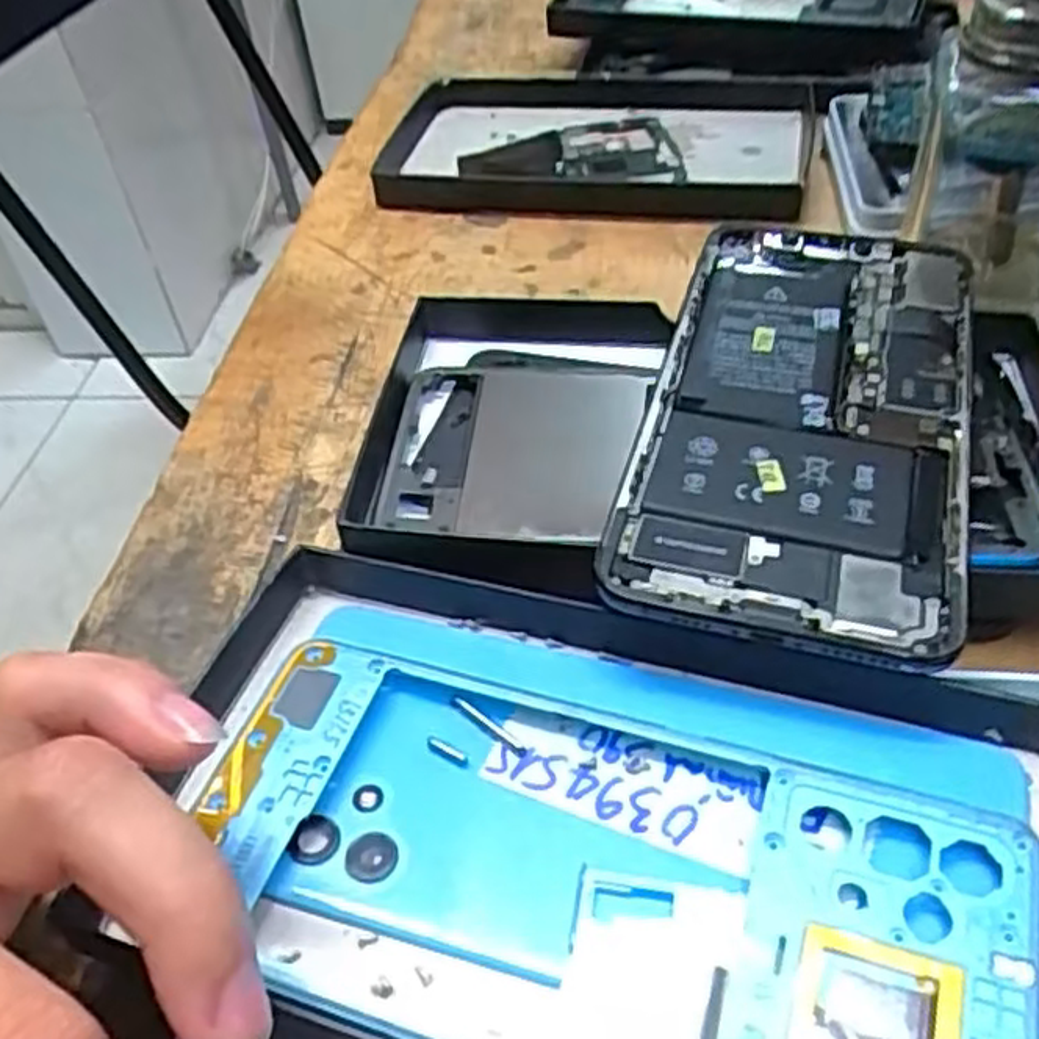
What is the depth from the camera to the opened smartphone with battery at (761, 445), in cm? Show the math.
Opposite edges: (800, 229), (800, 648)
True size parallel to the image plane ~ 10.3 cm
Size in the image = 648 - 229 = 419 px
Focal length ~ 1020 px
Distance from the camera = focal length * true size / size in the image = 1020 * 10.3 / 419 = 25.1 cm
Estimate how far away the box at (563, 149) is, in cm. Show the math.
Opposite edges: (381, 149), (810, 157)
True size parallel to the image plane ~ 18.2 cm
Size in the image = sqrt((810 - 381)**2 + (157 - 149)**2) = 429 px
Distance from the camera = focal length * true size / size in the image = 1020 * 18.2 / 429 = 43.3 cm
